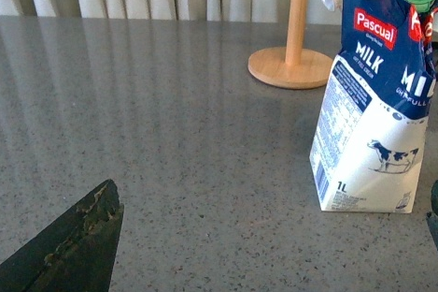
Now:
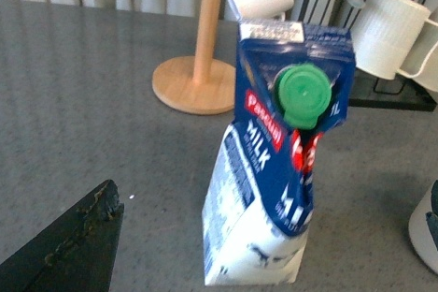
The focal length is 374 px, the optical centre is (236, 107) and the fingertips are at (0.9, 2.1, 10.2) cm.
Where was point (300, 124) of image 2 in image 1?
[415, 5]
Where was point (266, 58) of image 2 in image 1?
out of view
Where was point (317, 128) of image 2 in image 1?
[431, 8]
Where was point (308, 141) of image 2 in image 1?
[425, 16]
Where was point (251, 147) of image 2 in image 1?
[362, 62]
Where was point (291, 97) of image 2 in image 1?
out of view
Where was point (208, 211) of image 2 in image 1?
[318, 145]
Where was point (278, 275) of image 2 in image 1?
[397, 191]
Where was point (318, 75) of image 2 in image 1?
out of view
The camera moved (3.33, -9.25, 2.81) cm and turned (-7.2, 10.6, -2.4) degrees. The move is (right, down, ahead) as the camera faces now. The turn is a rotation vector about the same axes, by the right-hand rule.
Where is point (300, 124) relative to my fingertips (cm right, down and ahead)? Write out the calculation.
Match in image 1: (415, 5)
Lens distortion: small
Without the rotation = (415, 5) rotated by (7.2, -10.6, 2.4) degrees = (346, -32)
Parallax in y = -32 - 124 = -156 px
Pixels from centre = -32 - 107 = -139 px
Depth = (focal length × move down - pixels from centre × move ahead) / parallax = (374 × (-9.25) - (-139) × 2.81) / (-156) = (-3459.5 - (-390.59)) / (-156) = -3068.91 / (-156) = 19.7 cm
Right of the camera = (x - centre x) × depth / focal length = (300 - 236) × 19.7 / 374 = 3.4 cm
Down from the camera = (y - centre y) × depth / focal length = (124 - 107) × 19.7 / 374 = 0.9 cm
Offset = (right, down, depth) - fingertips = (3.4, 0.9, 19.7) - (0.9, 2.1, 10.2) = (2.5, -1.2, 9.5) cm
If I closed now, would that point be between the fingertips? no
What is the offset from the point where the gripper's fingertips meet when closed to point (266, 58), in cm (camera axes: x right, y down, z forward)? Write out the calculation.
Match in image 1: out of view, so can't triangulate
Depth ≈ 20.5 cm
Right of the camera = (x - centre x) × depth / focal length = (266 - 236) × 20.5 / 374 = 1.6 cm
Down from the camera = (y - centre y) × depth / focal length = (58 - 107) × 20.5 / 374 = -2.7 cm
Offset = (right, down, depth) - fingertips = (1.6, -2.7, 20.5) - (0.9, 2.1, 10.2) = (0.7, -4.8, 10.3) cm
If I closed now, would that point be between the fingertips? no
